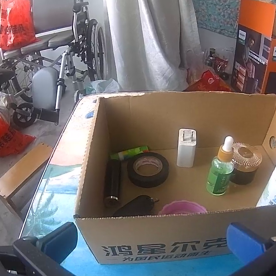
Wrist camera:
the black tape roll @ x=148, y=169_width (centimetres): 6.7
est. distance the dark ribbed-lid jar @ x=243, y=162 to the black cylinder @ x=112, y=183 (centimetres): 20.3
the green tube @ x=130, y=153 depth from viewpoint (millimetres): 396
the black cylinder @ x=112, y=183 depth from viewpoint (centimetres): 34.2
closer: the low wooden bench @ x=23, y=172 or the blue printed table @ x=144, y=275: blue printed table
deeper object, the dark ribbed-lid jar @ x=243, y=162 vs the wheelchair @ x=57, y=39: wheelchair
